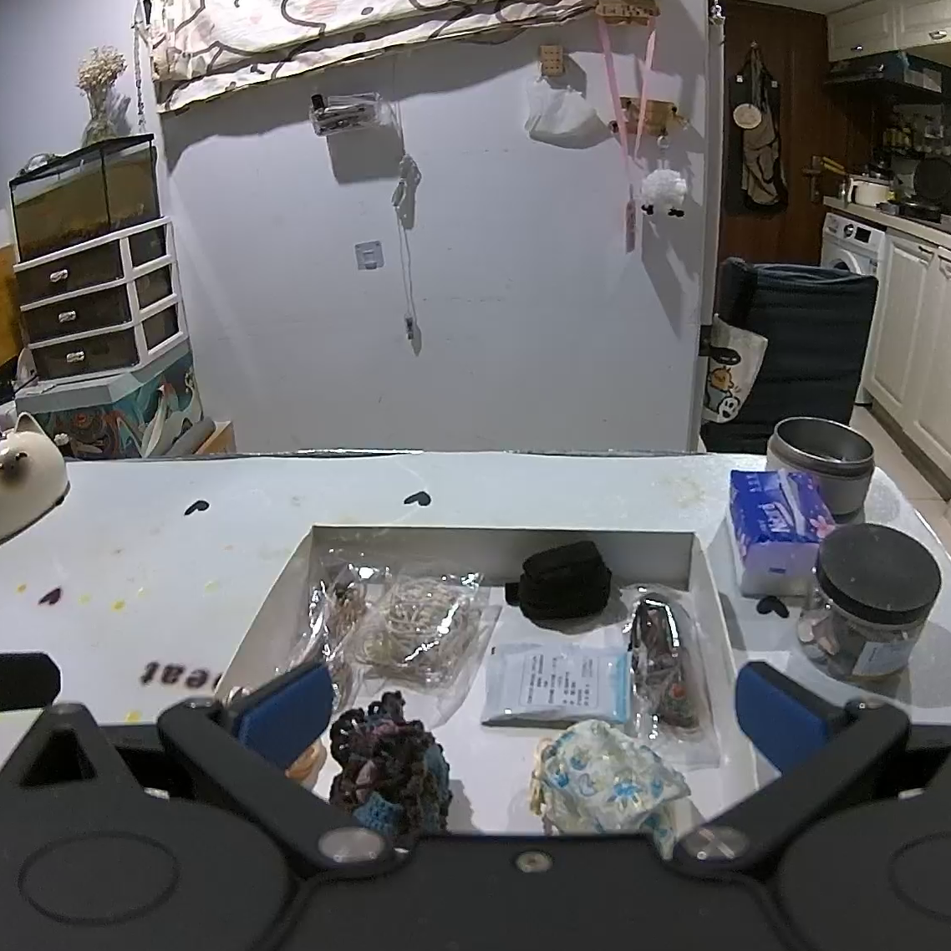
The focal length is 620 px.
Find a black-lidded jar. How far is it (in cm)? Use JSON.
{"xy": [869, 602], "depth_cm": 36.4}
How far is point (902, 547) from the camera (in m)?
0.40
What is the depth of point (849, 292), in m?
1.17
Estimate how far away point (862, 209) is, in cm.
226.2
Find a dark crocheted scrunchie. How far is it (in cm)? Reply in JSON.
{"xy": [387, 755], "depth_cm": 30.1}
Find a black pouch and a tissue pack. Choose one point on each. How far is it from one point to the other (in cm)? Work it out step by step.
Black pouch: pixel (564, 581), depth: about 45.3 cm
Tissue pack: pixel (776, 522), depth: about 46.9 cm
Difference in the image plane: about 17.6 cm
Depth difference = 46.9 - 45.3 = 1.6 cm
Straight-line distance = sqrt(difference in the image plane^2 + depth difference^2) = sqrt(17.6^2 + 1.6^2) = 17.7 cm
